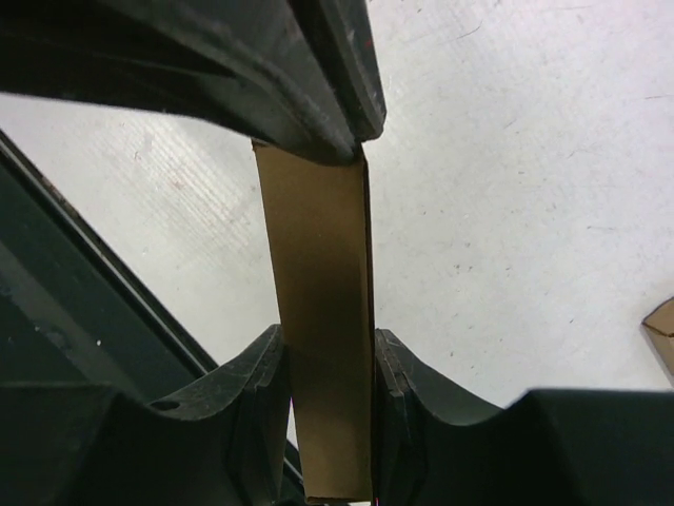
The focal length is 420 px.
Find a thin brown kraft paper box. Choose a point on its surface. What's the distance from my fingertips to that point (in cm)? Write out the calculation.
Where the fingertips would meet: pixel (326, 303), depth ≈ 14.9 cm
Thin brown kraft paper box: pixel (317, 205), depth ≈ 9.8 cm
Ahead = object depth - fingertip depth = 9.8 - 14.9 = -5.1 cm
Right of the fingertips ≈ -0.1 cm
Down from the fingertips ≈ -3.0 cm
Total distance = √(ahead² + right² + down²) = √((-5.1)² + (-0.1)² + (-3.0)²) = 5.9 cm
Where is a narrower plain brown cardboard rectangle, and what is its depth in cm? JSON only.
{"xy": [658, 324], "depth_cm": 31.8}
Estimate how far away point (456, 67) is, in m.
0.277
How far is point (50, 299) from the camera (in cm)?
29.8
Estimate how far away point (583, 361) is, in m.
0.338
